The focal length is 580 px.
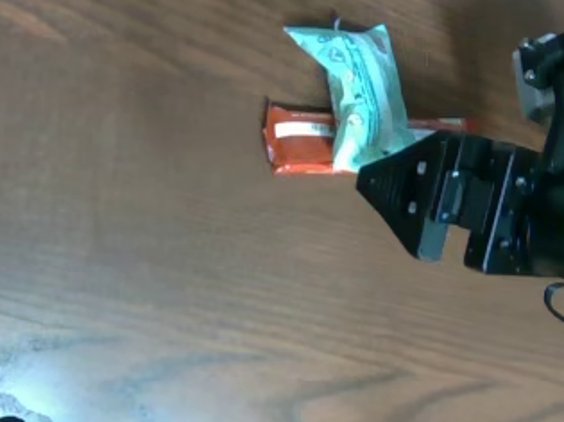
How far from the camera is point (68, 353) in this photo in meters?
0.375

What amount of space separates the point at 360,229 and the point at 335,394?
124mm

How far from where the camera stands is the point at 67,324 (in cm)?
37.6

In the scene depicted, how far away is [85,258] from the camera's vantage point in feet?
1.249

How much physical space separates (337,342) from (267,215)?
4.25 inches

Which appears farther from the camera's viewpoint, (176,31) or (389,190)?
(176,31)

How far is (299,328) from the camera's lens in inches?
16.51

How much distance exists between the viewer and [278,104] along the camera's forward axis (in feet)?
1.387

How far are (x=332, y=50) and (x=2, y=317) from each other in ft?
0.889

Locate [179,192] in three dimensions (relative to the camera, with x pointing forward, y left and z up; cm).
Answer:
(40.0, 6.9, 1.2)

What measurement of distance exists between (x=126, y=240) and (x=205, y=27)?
0.510ft

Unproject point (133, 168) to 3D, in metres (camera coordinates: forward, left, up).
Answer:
(0.392, 0.098, 0.027)

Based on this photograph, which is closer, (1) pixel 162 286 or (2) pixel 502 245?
(2) pixel 502 245

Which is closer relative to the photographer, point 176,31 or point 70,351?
point 70,351

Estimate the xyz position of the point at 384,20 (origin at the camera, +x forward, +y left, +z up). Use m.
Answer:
(0.450, -0.078, 0.145)

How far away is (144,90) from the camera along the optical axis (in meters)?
0.397

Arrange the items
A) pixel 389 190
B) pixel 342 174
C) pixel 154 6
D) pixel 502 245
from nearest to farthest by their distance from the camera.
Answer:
pixel 502 245
pixel 389 190
pixel 154 6
pixel 342 174

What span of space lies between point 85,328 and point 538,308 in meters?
0.359

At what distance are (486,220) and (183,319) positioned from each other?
213 mm

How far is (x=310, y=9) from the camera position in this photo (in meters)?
0.433

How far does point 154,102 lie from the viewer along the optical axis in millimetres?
398

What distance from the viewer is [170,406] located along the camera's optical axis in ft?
1.283

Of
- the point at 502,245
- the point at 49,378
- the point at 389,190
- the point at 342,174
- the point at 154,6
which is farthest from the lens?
the point at 342,174
